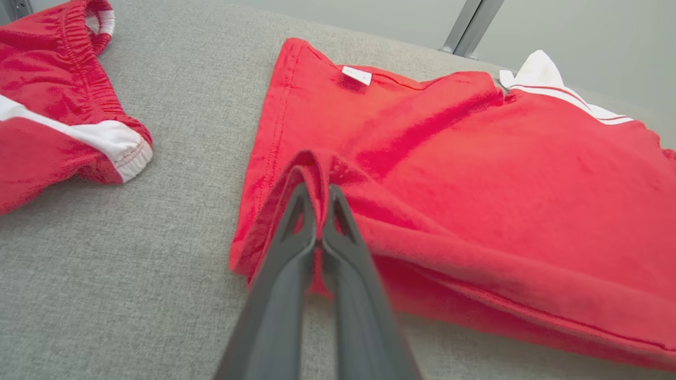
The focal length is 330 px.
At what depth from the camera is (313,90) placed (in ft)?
0.852

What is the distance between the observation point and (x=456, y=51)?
77.3cm

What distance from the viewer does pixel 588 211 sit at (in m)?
0.259

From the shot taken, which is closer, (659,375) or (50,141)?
(50,141)

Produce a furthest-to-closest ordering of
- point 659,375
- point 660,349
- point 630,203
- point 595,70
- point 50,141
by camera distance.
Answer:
point 595,70
point 630,203
point 659,375
point 660,349
point 50,141

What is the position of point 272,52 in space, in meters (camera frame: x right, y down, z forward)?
(-0.060, -0.128, 0.296)

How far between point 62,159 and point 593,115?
0.452m

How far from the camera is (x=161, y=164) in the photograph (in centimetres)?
18.8

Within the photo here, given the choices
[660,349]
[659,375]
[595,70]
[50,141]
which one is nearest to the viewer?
[50,141]

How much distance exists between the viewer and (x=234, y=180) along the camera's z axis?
0.195 metres

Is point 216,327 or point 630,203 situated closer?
point 216,327

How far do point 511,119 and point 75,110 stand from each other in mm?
347

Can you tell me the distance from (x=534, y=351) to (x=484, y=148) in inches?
5.90

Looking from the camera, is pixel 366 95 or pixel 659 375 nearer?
pixel 659 375

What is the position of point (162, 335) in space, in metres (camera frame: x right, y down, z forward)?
(-0.078, 0.065, 0.140)

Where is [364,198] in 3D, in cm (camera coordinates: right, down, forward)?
(1.2, 0.4, 15.3)

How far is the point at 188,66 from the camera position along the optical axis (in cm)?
25.3

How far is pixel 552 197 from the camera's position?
25.7 cm

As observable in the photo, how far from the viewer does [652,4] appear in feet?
2.307

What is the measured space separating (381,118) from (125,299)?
0.203 meters

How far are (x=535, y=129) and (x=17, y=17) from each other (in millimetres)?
952

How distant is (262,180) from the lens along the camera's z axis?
7.54 inches

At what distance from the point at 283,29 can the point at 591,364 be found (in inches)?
14.25
